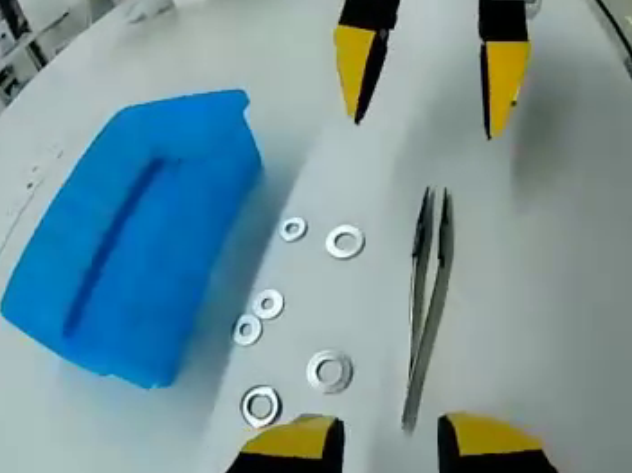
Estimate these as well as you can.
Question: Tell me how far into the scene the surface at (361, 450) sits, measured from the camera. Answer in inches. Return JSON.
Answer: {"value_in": 5}

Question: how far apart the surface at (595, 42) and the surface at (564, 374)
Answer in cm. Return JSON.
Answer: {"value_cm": 33}

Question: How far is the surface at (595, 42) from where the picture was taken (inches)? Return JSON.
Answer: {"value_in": 10}

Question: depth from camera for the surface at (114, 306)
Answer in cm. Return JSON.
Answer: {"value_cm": 21}

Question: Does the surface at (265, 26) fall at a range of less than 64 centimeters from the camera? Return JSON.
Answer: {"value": true}

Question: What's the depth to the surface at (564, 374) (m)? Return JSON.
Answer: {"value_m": 0.12}

